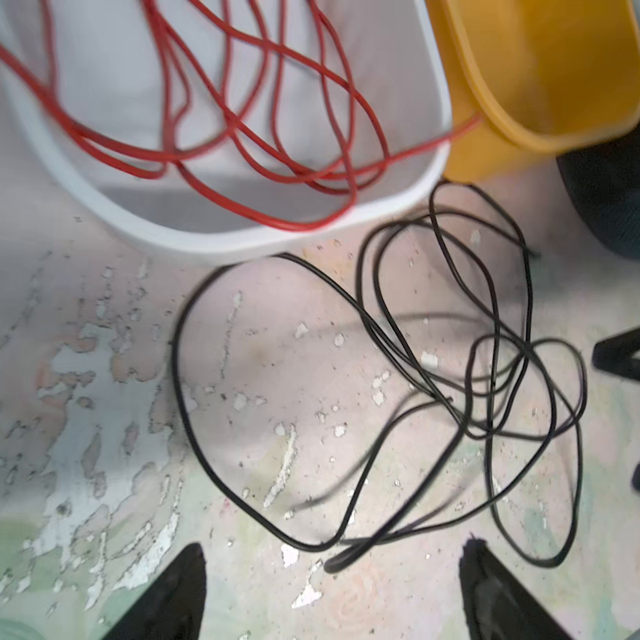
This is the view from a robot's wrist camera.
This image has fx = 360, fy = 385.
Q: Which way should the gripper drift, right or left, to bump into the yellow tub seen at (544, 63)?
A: right
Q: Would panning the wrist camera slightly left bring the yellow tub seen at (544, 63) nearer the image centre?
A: no
